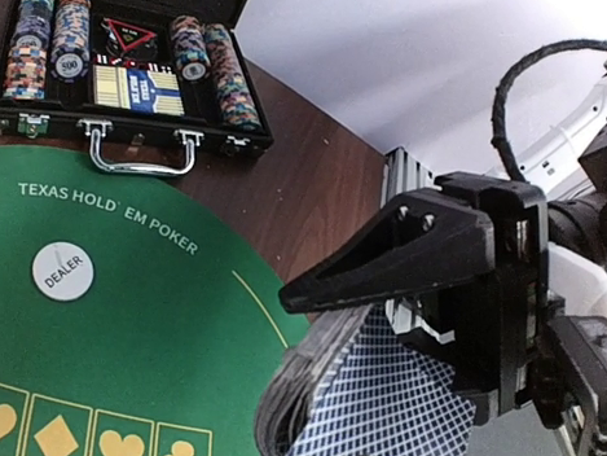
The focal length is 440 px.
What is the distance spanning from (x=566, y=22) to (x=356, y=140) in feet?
1.248

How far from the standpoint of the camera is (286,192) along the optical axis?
19.26 inches

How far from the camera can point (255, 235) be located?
42.8 cm

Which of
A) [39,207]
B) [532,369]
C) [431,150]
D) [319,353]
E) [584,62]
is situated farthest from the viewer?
[431,150]

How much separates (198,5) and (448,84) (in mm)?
384

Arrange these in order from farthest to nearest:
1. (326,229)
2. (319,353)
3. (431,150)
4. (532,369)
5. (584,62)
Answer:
1. (431,150)
2. (584,62)
3. (326,229)
4. (532,369)
5. (319,353)

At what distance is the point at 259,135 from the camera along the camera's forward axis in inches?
18.05

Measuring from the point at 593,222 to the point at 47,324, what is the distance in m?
0.337

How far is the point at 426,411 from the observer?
144 millimetres

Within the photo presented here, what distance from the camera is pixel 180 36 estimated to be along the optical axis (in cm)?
46.9

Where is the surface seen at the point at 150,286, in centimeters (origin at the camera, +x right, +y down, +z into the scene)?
(-12.2, 4.6, 33.0)

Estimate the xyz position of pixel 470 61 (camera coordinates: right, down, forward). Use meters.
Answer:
(0.251, -0.255, 0.598)

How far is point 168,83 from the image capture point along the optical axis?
0.426 metres

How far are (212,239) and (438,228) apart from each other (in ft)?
0.897

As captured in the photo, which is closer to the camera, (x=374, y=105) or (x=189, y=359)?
(x=189, y=359)

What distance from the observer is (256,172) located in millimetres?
477

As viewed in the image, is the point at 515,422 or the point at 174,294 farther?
the point at 515,422

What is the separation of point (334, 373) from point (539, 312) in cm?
9.3

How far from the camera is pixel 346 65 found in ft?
2.053

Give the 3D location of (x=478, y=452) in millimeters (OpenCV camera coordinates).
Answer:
(208, 263, 439)

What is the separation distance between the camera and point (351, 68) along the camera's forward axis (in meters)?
0.628

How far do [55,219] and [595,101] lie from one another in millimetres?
530

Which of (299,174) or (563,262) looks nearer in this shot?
(563,262)
